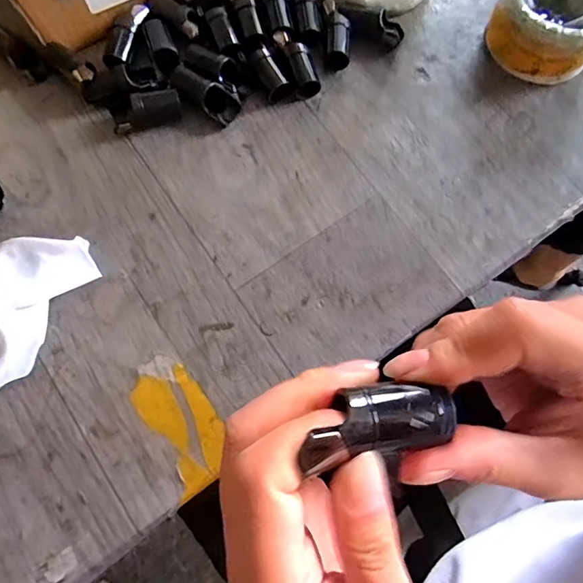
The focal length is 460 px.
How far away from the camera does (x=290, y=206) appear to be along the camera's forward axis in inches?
13.14

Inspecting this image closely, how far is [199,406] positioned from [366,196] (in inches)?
7.30

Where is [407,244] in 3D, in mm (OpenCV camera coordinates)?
(83, -34, 323)

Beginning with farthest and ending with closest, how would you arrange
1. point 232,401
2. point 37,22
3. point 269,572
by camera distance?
point 37,22
point 232,401
point 269,572

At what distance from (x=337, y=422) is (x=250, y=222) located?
21.4 centimetres

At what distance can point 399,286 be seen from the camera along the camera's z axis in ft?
1.037

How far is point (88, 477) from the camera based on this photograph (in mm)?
291

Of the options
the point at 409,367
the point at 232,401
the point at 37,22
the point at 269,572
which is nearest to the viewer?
the point at 269,572

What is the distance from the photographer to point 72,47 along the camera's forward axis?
36.0 cm

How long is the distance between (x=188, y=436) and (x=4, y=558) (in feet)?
0.396

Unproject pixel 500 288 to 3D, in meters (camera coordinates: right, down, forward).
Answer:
(0.491, -0.006, 1.048)

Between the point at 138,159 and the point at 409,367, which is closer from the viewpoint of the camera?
the point at 409,367

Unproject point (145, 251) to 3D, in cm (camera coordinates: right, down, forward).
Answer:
(-10.1, -2.8, 32.8)

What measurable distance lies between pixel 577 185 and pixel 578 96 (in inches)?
3.16

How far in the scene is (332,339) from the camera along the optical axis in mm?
308

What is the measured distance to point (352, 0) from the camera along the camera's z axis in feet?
1.170

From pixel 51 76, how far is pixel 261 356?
26.9 centimetres

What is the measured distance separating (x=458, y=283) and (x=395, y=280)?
0.144 ft

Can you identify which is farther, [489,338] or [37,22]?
[37,22]

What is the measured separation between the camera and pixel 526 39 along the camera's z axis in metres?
0.324

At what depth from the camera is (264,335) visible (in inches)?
12.21

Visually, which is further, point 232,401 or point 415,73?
point 415,73

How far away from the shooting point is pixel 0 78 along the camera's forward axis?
1.199 feet
